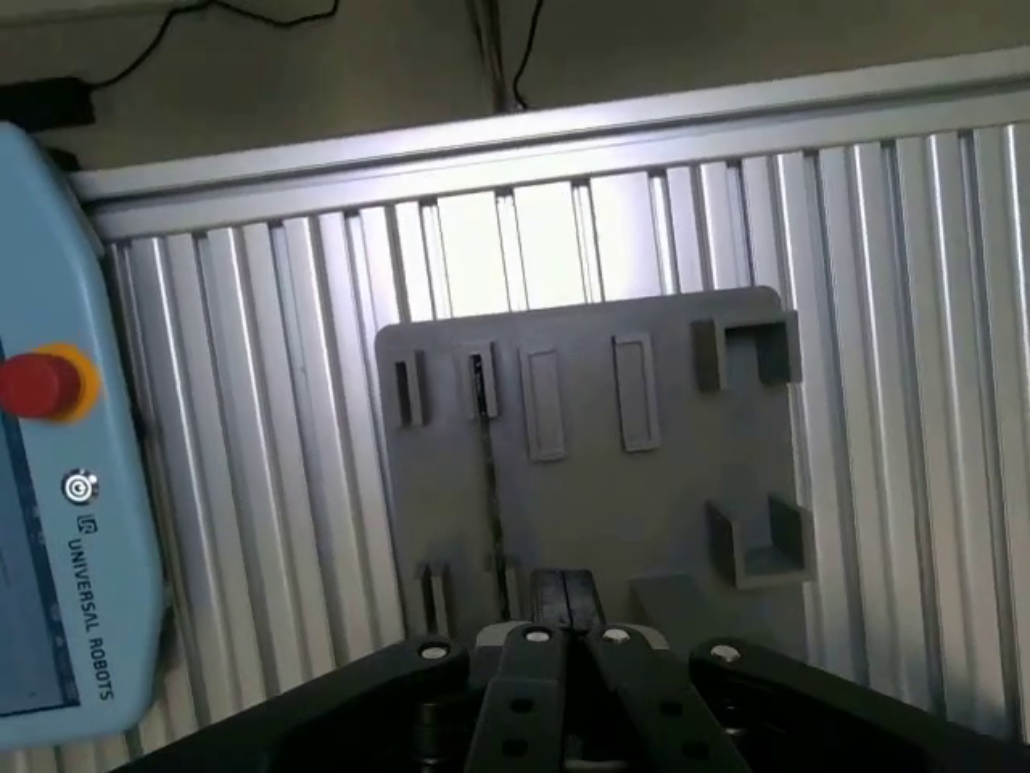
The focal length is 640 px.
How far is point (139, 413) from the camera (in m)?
0.330
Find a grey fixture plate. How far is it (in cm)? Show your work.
Position in the image: (638, 411)
Opposite edges: (391, 504), (792, 470)
Size in the image = √((792 − 391)² + (504 − 470)²) = 402 px
Physical size ≈ 20.8 cm
Distance = focal length × physical size / size in the image = 640 × 20.8 / 402 = 33.1 cm
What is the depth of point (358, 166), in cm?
32.6
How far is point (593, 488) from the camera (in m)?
0.326
